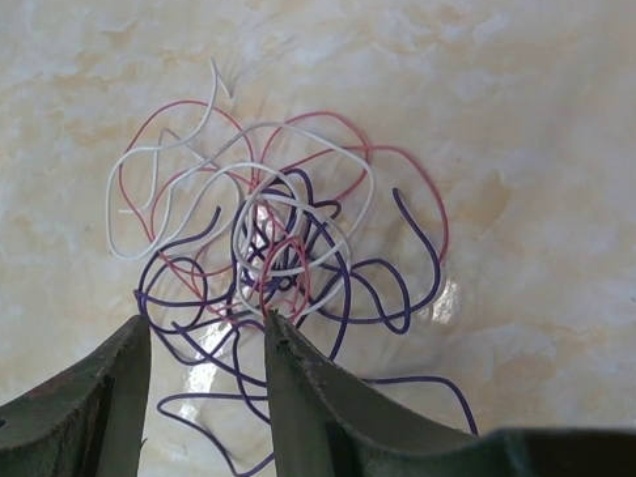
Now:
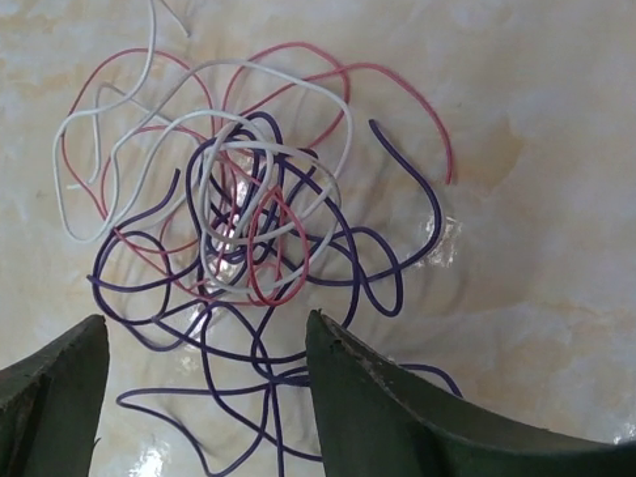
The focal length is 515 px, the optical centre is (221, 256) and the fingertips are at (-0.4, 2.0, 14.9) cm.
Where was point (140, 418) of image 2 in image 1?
[174, 429]
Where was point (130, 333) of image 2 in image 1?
[167, 350]
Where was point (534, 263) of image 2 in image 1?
[522, 290]
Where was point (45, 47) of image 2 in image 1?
[100, 103]
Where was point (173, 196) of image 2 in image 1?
[213, 228]
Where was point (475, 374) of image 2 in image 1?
[476, 385]
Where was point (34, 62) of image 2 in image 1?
[90, 115]
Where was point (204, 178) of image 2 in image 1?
[242, 217]
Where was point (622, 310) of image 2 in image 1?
[596, 329]
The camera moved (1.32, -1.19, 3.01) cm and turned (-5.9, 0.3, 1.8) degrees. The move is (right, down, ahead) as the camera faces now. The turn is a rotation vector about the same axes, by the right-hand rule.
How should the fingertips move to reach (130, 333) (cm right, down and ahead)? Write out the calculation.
Match in image 1: (167, 350)
Lens distortion: small
Without the rotation = (167, 350) rotated by (5.9, -0.3, -1.8) degrees = (167, 298)
Disparity in x = 167 − 130 = 37 px
Pixels from centre = 167 − 221 = -54 px
Depth = (focal length × move right − pixels from centre × move ahead) ÷ disparity = (515 × 1.32 − (-54) × 3.01) ÷ 37 = (679.8 − (-162.54)) ÷ 37 = 842.34 ÷ 37 = 22.8 cm
Right of the camera = (x − centre x) × depth ÷ focal length = (130 − 221) × 22.8 ÷ 515 = -4.0 cm
Down from the camera = (y − centre y) × depth ÷ focal length = (333 − 256) × 22.8 ÷ 515 = 3.4 cm
Offset = (right, down, depth) − fingertips = (-4.0, 3.4, 22.8) − (-0.4, 2.0, 14.9) = (-3.6, 1.4, 7.9) cm
Between the fingers? no
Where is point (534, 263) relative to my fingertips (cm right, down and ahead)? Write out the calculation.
Match in image 1: (522, 290)
Lens distortion: small
Without the rotation = (522, 290) rotated by (5.9, -0.3, -1.8) degrees = (518, 227)
Disparity in y = 227 − 263 = -36 px
Pixels from centre = 227 − 256 = -29 px
Depth = (focal length × move down − pixels from centre × move ahead) ÷ disparity = (515 × (-1.19) − (-29) × 3.01) ÷ (-36) = (-612.85 − (-87.29)) ÷ (-36) = -525.56 ÷ (-36) = 14.6 cm
Right of the camera = (x − centre x) × depth ÷ focal length = (534 − 221) × 14.6 ÷ 515 = 8.9 cm
Down from the camera = (y − centre y) × depth ÷ focal length = (263 − 256) × 14.6 ÷ 515 = 0.2 cm
Offset = (right, down, depth) − fingertips = (8.9, 0.2, 14.6) − (-0.4, 2.0, 14.9) = (9.3, -1.8, -0.3) cm
Between the fingers? no
